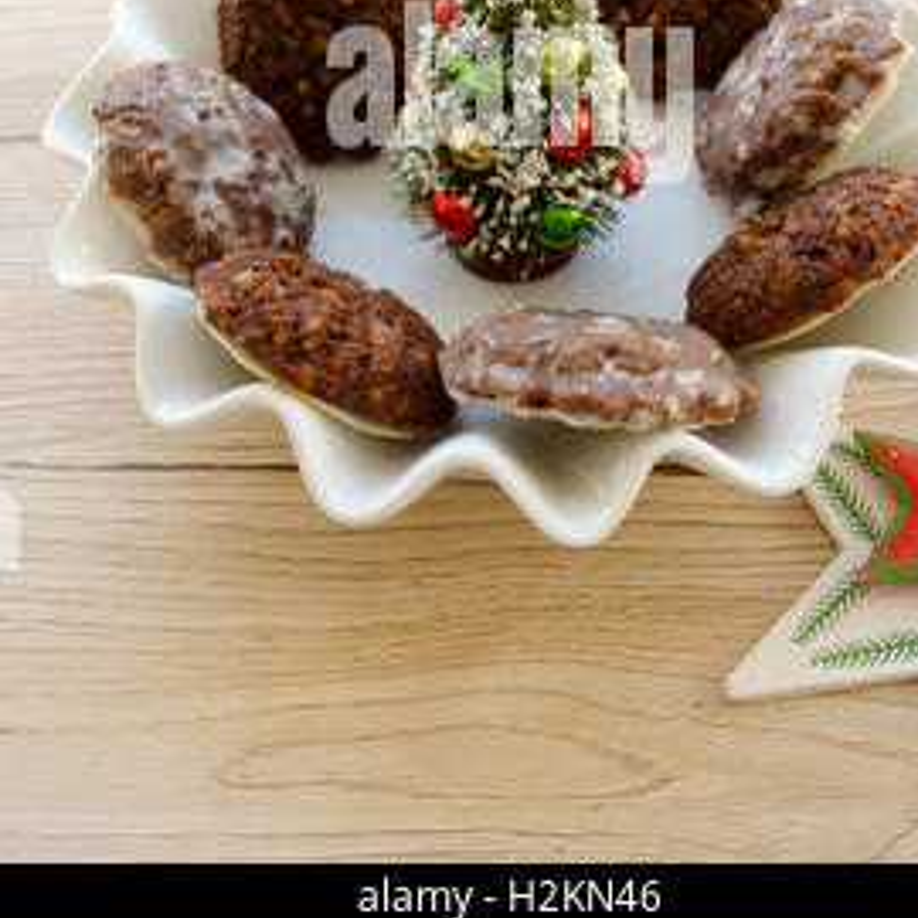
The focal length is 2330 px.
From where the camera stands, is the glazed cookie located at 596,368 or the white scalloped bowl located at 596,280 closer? the glazed cookie
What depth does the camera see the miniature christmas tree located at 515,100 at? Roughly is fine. 22 in
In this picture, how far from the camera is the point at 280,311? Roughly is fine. 21 in
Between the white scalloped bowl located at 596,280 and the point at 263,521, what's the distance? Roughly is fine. 4 in
